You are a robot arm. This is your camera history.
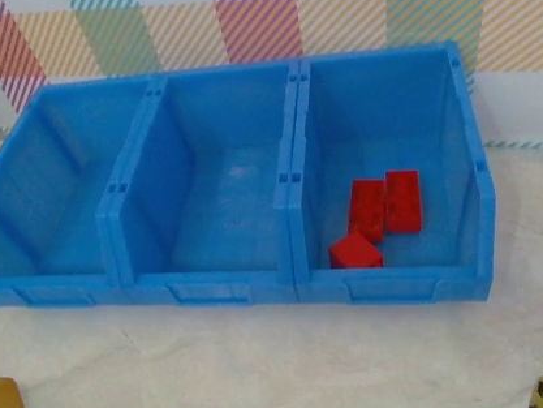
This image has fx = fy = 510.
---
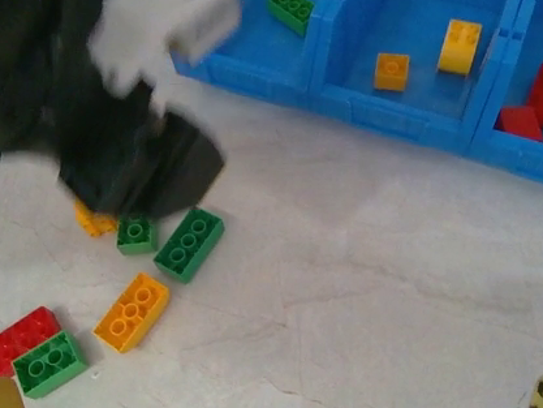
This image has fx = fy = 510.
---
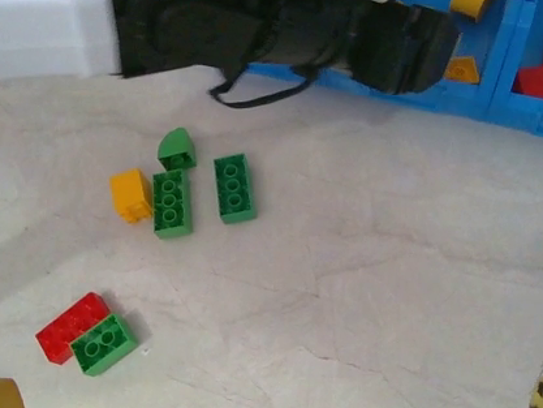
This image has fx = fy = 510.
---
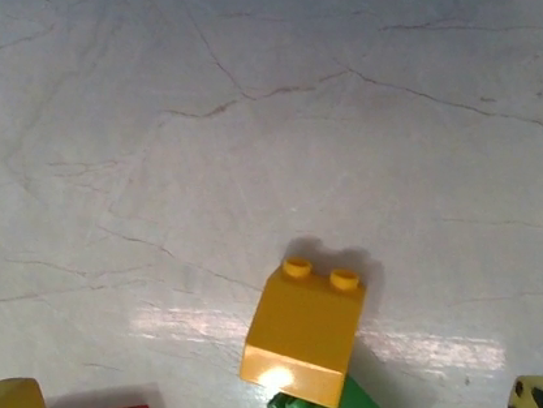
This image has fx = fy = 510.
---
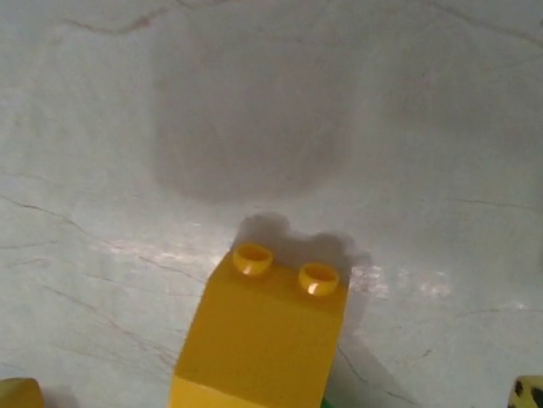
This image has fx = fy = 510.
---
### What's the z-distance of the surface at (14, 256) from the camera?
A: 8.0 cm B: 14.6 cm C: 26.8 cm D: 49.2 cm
B

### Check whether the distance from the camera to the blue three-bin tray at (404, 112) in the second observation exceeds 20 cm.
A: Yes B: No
A

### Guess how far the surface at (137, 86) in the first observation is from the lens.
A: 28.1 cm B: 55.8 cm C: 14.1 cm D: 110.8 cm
B

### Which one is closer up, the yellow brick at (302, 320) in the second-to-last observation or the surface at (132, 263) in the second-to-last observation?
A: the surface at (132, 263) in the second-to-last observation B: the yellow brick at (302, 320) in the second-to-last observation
B

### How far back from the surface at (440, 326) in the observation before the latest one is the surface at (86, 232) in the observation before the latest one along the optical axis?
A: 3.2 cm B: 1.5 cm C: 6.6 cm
A

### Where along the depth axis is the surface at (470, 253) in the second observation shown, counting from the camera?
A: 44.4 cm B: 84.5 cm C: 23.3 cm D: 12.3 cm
A

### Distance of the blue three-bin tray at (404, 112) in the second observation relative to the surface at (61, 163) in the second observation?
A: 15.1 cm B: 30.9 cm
B

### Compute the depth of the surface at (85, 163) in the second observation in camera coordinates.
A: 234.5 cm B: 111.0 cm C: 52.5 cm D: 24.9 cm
D

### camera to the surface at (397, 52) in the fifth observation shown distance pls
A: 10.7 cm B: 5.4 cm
A

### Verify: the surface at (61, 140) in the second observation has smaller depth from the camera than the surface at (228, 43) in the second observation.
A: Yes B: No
A

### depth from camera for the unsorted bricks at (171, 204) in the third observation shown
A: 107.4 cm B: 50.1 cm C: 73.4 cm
B

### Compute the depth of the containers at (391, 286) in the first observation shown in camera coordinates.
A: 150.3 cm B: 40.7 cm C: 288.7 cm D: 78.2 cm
B

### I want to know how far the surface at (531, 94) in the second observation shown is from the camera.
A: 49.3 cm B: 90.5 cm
A

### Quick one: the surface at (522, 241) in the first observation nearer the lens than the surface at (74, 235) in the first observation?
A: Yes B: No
A

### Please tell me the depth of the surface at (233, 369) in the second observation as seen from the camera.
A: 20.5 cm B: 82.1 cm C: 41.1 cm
C

